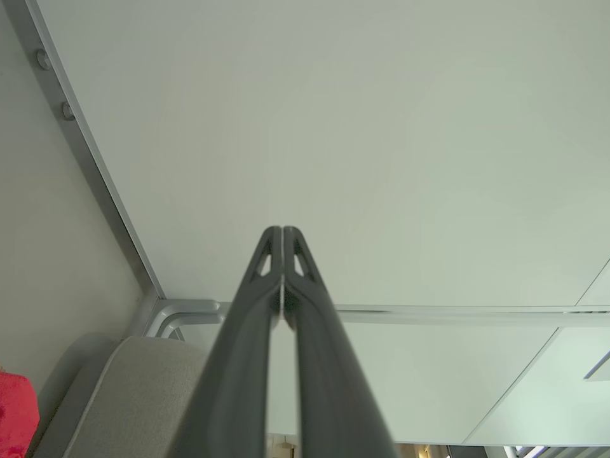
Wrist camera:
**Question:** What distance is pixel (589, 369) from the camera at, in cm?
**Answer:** Somewhere near 106.3cm.

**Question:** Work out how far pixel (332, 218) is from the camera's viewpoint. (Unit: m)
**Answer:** Roughly 0.677m.

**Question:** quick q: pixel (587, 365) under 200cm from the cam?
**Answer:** Yes.

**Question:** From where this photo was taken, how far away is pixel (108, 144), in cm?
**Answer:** About 56.6cm from the camera.

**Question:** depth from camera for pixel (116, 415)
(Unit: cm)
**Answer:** Looks like 50.5cm.

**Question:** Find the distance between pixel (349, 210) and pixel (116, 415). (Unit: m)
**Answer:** It comes to 0.579m.

